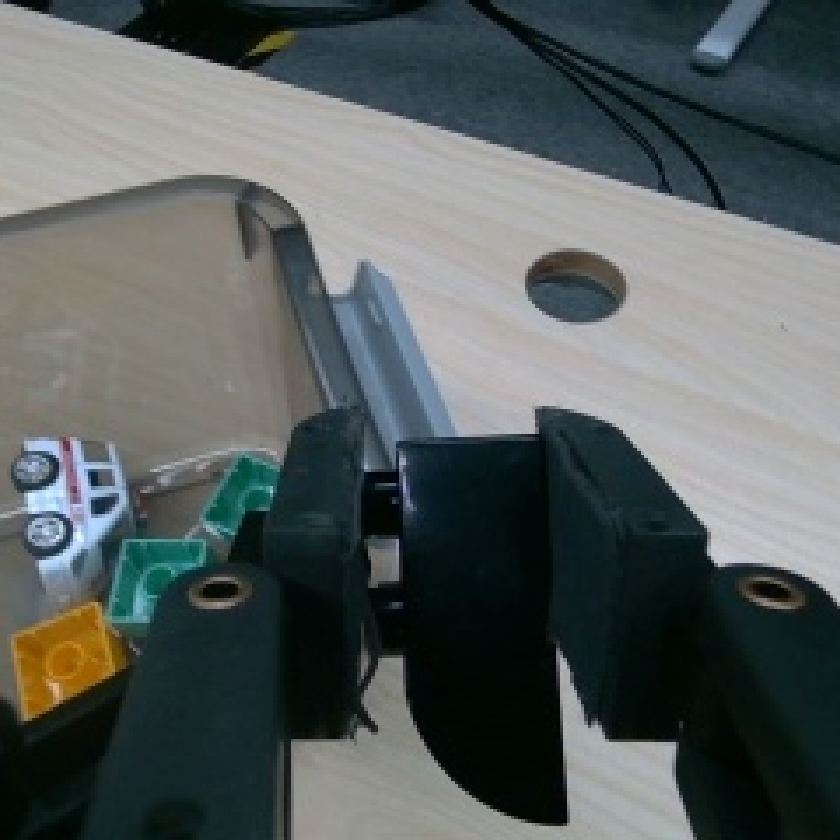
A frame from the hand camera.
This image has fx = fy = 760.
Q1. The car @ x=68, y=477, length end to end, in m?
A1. 0.060 m.

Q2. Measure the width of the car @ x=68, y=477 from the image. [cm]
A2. 3.5 cm.

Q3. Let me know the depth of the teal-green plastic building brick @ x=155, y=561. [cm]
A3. 28.0 cm.

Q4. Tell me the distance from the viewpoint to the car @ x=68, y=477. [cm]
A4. 28.2 cm.

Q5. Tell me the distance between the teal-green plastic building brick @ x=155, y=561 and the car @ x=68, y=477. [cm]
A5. 4.5 cm.

